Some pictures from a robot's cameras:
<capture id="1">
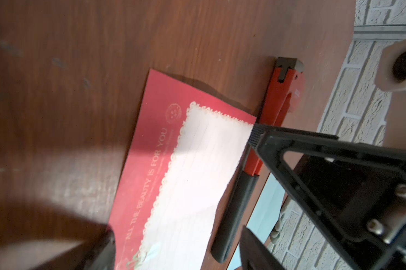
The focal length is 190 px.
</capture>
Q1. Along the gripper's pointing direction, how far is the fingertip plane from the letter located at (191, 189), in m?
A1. 0.044 m

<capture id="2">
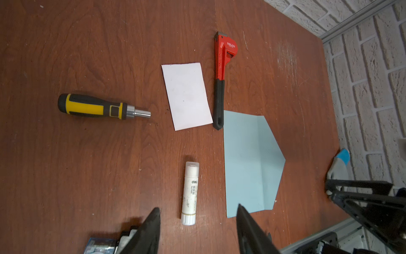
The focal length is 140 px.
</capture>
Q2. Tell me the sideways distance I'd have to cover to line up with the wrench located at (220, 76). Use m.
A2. 0.054 m to the right

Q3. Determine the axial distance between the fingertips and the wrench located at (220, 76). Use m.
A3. 0.292 m

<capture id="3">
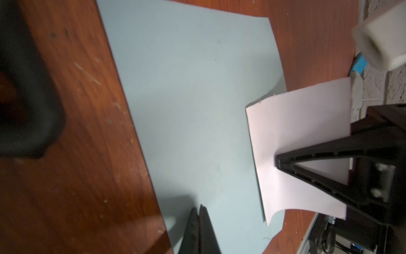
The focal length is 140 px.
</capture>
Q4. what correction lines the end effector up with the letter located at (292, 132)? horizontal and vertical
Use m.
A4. 0.089 m to the right / 0.028 m up

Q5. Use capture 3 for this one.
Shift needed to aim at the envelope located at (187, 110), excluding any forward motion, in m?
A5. 0.007 m to the left / 0.059 m up

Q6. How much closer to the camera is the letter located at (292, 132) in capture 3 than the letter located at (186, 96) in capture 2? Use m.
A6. 0.159 m

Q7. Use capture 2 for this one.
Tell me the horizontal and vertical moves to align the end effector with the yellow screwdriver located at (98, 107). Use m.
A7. 0.142 m to the left / 0.026 m up

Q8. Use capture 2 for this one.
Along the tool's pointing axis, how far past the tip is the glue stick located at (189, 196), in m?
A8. 0.114 m

